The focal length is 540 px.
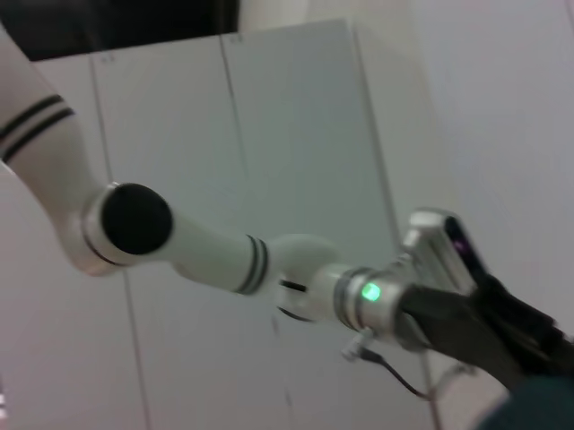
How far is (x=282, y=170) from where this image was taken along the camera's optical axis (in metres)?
1.57

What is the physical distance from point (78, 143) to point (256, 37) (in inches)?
50.69

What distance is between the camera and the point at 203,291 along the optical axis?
150.6 centimetres

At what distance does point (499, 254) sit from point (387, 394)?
67.9 cm

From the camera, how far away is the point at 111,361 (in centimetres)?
146.6

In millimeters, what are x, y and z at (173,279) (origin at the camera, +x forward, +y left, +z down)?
(1507, 332, 172)

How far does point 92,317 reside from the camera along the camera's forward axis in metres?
1.48

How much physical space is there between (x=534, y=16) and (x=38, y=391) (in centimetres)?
141.9

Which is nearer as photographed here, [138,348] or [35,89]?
[35,89]

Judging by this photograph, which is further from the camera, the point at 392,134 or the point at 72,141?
the point at 392,134

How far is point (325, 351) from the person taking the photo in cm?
148.6

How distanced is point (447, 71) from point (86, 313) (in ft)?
3.61

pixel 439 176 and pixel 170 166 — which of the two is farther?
pixel 170 166

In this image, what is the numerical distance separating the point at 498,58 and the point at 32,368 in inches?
52.62

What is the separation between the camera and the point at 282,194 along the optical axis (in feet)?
5.13

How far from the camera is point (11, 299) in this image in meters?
1.47

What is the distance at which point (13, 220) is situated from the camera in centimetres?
149.7

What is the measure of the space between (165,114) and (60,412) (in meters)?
0.86

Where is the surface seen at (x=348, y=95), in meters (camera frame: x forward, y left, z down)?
(1.612, -0.164, -0.361)

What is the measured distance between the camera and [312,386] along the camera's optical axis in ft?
4.83

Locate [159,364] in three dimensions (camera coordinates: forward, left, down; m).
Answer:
(1.473, 0.361, 0.398)

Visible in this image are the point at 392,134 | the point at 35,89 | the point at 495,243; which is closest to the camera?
the point at 35,89

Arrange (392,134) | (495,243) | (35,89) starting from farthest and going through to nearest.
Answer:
(392,134) → (495,243) → (35,89)
